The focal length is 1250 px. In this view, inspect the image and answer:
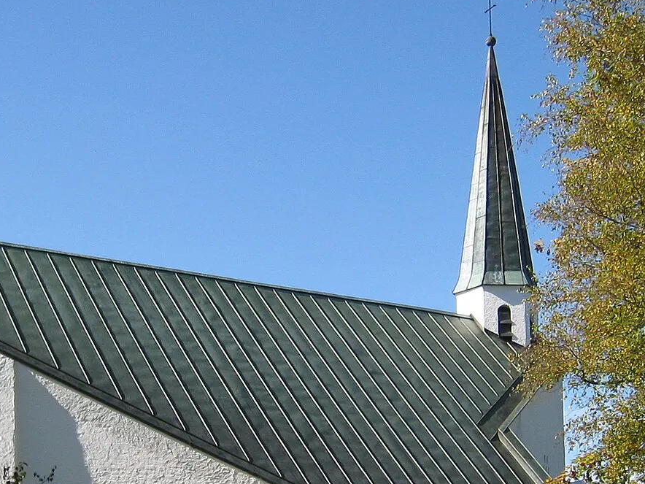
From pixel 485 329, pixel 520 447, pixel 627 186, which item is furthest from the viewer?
pixel 485 329

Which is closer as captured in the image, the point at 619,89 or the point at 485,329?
the point at 619,89

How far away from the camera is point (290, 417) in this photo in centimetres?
2964

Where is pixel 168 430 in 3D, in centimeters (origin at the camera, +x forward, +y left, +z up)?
(2698, 332, -407)

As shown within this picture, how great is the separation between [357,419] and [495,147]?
15124 mm

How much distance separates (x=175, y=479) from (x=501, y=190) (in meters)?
19.3

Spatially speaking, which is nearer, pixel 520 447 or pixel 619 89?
pixel 619 89

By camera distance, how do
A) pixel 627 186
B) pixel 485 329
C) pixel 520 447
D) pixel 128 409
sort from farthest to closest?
pixel 485 329 → pixel 520 447 → pixel 128 409 → pixel 627 186

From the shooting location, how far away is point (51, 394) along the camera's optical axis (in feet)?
88.7

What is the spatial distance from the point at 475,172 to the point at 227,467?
19.2 meters

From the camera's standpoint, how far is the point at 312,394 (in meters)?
31.0

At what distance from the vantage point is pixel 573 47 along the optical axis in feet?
64.4

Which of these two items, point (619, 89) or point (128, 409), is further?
point (128, 409)

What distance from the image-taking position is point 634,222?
1843 cm

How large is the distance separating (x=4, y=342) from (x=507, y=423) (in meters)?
13.7

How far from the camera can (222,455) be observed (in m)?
27.0

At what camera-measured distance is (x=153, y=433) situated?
88.4 feet

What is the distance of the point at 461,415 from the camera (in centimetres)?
3323

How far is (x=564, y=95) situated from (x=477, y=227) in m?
22.2

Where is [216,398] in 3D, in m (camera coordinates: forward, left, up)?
(29.14, 2.47, -3.64)

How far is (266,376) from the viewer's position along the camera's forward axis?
30.9 meters

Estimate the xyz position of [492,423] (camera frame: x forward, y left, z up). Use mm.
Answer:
(33290, -4530, -4840)

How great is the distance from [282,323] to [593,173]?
16.6 metres
